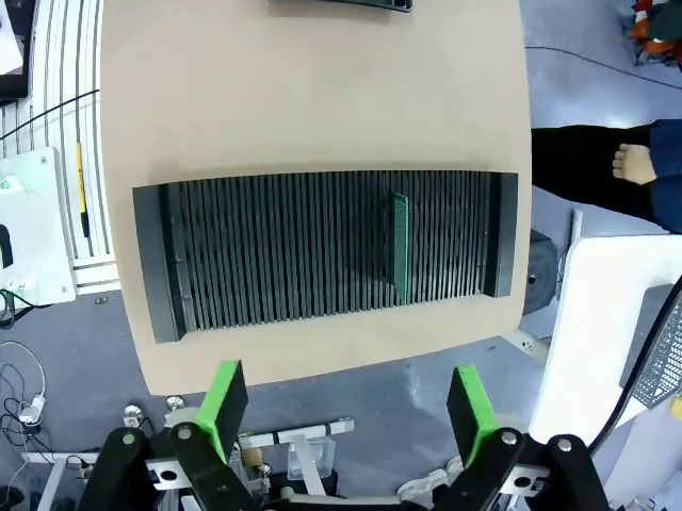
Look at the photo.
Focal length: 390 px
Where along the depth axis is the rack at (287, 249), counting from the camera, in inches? 17.4
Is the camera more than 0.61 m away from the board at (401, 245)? no
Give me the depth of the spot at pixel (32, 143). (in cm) 43.6
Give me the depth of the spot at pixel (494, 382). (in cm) 185.8
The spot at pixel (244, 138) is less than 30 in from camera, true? yes
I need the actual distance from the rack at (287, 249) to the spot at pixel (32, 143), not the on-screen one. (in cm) 45.7
